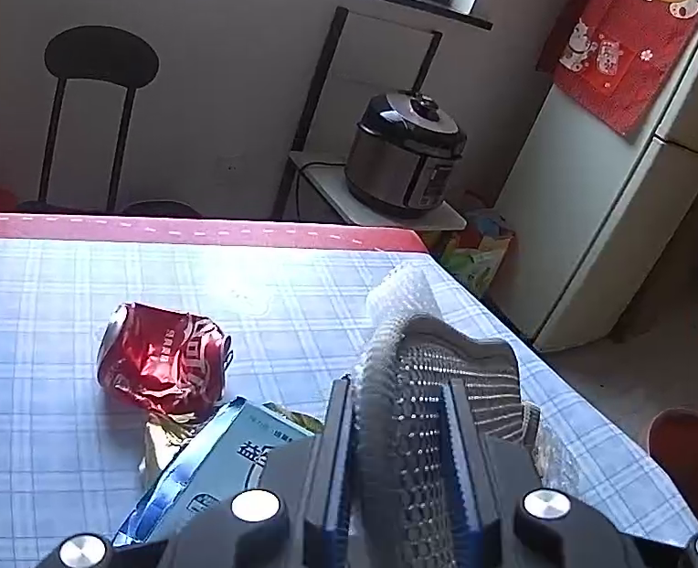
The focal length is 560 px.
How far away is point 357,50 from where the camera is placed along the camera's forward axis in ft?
4.84

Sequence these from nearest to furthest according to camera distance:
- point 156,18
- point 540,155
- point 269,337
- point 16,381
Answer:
point 16,381, point 269,337, point 156,18, point 540,155

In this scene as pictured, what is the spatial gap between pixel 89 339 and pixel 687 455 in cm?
75.6

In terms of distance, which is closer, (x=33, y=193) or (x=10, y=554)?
(x=10, y=554)

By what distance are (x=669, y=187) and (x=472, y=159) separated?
71.2cm

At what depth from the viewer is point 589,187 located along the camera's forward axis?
1.64m

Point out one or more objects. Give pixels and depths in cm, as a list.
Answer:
- crushed red can (163, 357): 41.9 cm

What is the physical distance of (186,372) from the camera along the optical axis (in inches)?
15.95

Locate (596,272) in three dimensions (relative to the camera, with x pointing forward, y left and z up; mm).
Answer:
(1697, -794, 35)

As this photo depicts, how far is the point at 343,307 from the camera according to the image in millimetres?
581

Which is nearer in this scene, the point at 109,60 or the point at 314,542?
the point at 314,542

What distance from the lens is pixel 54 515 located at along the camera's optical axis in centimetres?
31.1

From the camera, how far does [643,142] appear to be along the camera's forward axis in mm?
1453

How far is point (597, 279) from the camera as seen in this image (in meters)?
1.74

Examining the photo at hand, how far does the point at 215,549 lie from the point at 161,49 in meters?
1.35

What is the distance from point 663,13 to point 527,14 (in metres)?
0.47

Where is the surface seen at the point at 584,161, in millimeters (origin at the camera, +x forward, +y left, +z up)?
(1642, -739, 386)

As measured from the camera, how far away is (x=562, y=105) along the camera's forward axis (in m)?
1.69
